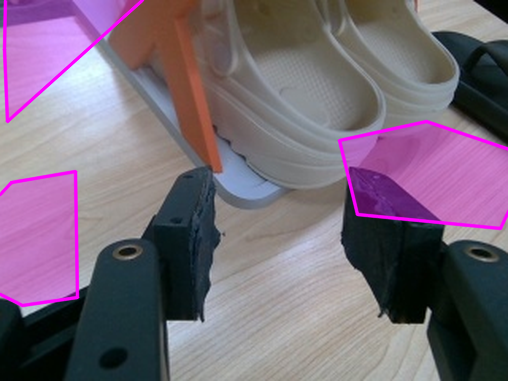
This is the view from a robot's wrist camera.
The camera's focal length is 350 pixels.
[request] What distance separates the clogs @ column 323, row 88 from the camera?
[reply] roughly 23.7 cm
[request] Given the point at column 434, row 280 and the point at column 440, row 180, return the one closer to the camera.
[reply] the point at column 434, row 280
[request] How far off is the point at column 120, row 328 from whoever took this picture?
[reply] roughly 5.3 cm
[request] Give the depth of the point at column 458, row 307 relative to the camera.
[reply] roughly 6.6 cm
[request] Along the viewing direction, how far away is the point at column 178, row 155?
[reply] roughly 23.6 cm
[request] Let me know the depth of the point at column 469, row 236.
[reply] roughly 25.7 cm
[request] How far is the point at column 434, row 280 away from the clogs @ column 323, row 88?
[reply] roughly 18.3 cm
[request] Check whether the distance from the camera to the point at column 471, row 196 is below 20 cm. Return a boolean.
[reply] false
